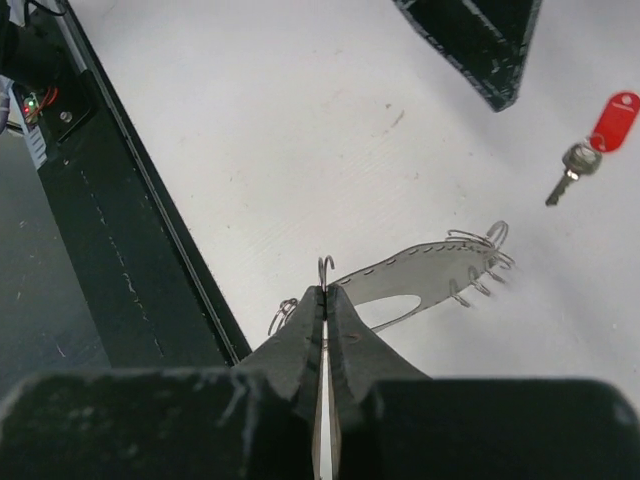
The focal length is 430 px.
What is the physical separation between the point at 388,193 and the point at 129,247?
0.290m

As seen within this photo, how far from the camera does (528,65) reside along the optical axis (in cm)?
34.5

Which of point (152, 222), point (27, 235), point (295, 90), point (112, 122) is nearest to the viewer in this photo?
point (295, 90)

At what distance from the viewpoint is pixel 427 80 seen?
37.5 cm

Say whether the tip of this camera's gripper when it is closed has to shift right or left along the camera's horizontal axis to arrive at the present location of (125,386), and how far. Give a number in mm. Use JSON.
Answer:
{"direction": "left", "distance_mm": 17}

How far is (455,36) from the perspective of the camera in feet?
0.659

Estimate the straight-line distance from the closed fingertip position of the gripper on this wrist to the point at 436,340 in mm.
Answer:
223

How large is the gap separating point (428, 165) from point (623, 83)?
15.4cm

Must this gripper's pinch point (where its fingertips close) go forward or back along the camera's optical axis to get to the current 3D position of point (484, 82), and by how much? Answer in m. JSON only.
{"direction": "forward", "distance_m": 0.063}

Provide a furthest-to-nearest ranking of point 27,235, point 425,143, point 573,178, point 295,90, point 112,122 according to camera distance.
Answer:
point 27,235 → point 112,122 → point 295,90 → point 425,143 → point 573,178

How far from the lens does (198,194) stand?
1.474 feet

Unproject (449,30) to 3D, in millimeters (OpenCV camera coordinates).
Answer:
(61, -98, 200)

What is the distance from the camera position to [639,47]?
317mm

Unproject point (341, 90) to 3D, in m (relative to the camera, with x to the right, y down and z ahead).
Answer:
(0.021, -0.140, 0.405)

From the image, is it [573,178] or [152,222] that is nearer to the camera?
[573,178]

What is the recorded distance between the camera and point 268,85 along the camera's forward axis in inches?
17.20

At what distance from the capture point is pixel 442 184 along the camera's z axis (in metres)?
0.358

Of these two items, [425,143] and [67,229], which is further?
[67,229]

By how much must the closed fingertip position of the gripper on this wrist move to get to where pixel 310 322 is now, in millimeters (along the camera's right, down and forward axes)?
(-4, 1, -43)

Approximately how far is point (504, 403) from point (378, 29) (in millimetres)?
425

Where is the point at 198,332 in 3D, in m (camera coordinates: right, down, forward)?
(-0.120, 0.092, 0.429)

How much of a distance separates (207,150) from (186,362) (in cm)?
21.7

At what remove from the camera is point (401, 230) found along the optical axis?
0.366 metres

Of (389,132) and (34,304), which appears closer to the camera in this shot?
(389,132)

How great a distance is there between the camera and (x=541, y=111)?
33.7 cm

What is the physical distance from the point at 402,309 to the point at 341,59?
0.240 m
